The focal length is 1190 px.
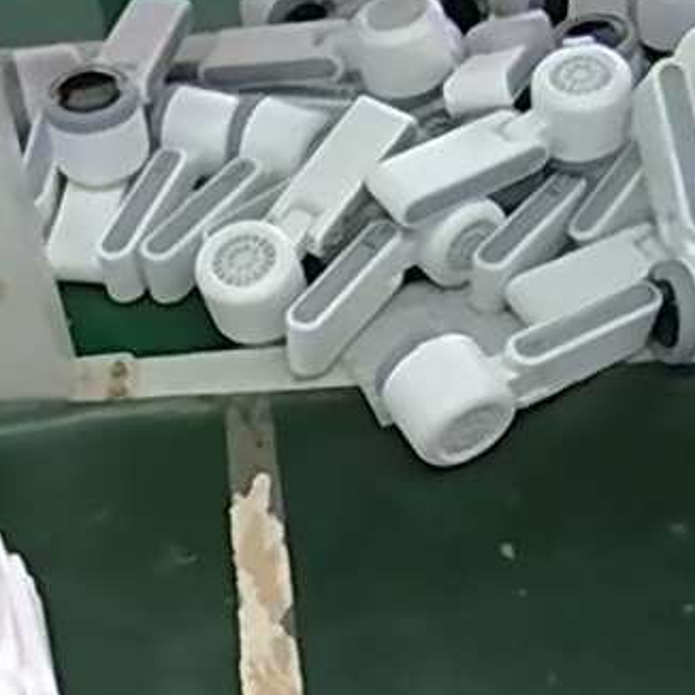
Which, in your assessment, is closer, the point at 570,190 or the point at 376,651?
the point at 376,651

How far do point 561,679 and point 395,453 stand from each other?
0.154m

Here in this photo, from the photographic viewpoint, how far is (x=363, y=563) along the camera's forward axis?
1.925 feet

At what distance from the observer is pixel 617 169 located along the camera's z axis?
724 millimetres

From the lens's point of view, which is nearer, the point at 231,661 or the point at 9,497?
the point at 231,661

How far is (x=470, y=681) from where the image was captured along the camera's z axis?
54.3 cm

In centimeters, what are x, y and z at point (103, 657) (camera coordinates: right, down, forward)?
(-11.4, 14.5, 54.8)

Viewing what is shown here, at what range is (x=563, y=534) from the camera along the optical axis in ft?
1.968

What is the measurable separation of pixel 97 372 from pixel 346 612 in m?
0.211

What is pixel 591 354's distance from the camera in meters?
0.646

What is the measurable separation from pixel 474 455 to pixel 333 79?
0.950 feet

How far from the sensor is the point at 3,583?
0.536 meters

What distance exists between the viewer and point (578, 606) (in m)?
0.567

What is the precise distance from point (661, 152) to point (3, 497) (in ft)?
1.343

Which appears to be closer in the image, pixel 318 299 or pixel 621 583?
pixel 621 583

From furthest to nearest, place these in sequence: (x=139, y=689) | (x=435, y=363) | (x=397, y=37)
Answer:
(x=397, y=37) > (x=435, y=363) > (x=139, y=689)

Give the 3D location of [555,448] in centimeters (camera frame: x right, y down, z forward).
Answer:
(11.3, 5.5, 64.5)

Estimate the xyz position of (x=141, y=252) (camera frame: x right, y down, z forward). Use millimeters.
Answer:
(-121, -55, 706)

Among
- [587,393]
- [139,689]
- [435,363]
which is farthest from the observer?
[587,393]

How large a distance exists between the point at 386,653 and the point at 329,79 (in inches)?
15.51

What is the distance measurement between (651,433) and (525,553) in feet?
0.386

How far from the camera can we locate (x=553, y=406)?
66.8 cm

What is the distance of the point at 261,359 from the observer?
26.76 inches
